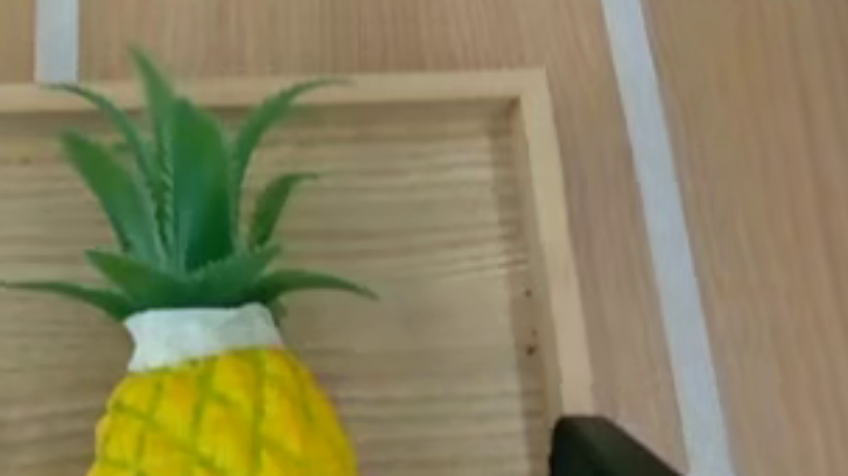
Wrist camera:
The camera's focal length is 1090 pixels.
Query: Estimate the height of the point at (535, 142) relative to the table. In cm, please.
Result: 2.4
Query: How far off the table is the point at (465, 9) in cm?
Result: 0.0
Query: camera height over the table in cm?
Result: 27.8
